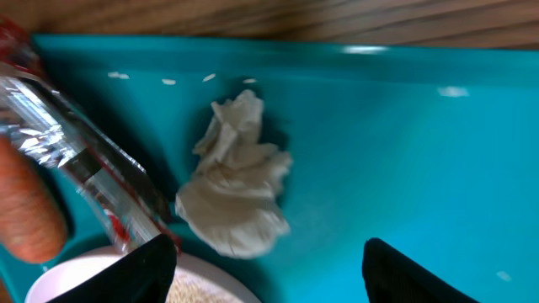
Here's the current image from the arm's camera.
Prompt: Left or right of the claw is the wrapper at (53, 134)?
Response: Left, no doubt.

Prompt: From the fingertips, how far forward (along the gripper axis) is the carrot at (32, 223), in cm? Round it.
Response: Something like 4 cm.

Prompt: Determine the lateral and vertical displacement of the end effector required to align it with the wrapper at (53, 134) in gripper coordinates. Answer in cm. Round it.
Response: Move the gripper 8 cm to the left and 4 cm up.

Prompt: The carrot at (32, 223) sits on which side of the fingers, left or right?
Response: For the carrot at (32, 223), it's left.

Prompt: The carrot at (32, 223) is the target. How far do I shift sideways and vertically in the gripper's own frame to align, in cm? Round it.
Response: The sideways and vertical offset from the gripper's axis to the carrot at (32, 223) is 13 cm to the left and 3 cm down.

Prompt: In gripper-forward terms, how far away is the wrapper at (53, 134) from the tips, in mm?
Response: 18 mm ahead.

